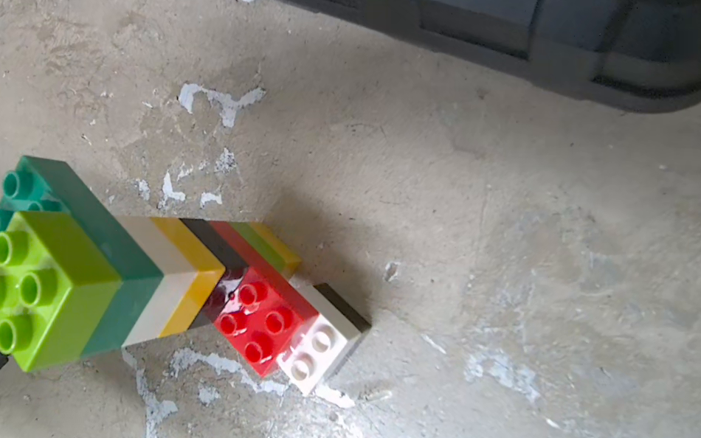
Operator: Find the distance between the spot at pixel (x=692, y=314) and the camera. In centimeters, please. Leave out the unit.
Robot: 22.1
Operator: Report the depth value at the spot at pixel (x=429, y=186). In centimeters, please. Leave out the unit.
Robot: 25.0
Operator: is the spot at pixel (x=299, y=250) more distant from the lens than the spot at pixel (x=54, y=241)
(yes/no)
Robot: Yes.
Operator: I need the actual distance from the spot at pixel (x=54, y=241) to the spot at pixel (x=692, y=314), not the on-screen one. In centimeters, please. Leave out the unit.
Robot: 23.4
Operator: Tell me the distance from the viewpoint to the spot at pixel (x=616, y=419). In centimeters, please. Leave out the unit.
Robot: 22.7
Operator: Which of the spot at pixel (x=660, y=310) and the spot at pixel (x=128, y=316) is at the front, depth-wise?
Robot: spot at pixel (x=128, y=316)
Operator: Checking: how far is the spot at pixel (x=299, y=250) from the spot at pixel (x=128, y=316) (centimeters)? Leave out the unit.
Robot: 11.8
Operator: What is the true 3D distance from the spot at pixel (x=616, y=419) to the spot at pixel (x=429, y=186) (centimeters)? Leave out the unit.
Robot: 11.4
